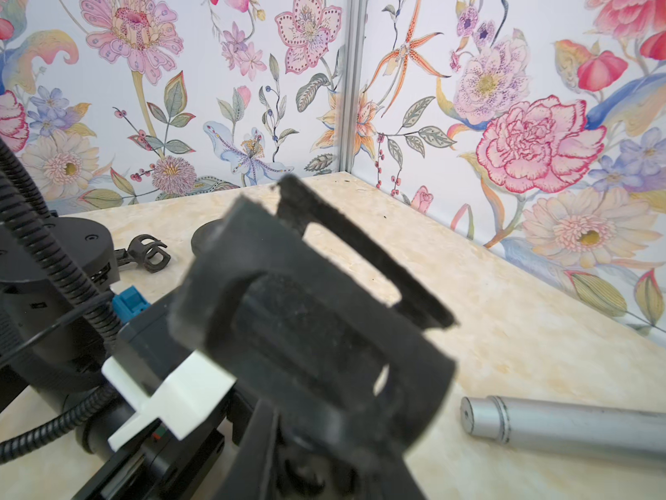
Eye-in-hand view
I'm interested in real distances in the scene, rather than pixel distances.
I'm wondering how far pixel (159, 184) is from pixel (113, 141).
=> 10.9 cm
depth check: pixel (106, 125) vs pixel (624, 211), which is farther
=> Pixel (106, 125)
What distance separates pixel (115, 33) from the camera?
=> 45.6 cm
